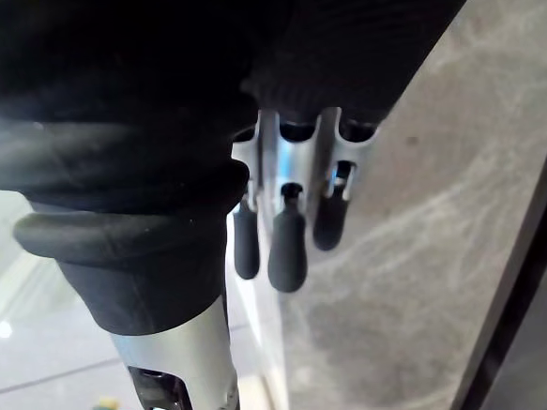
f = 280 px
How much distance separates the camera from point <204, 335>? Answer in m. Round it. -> 0.08
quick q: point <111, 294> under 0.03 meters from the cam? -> no
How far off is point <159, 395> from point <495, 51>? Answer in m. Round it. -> 0.20
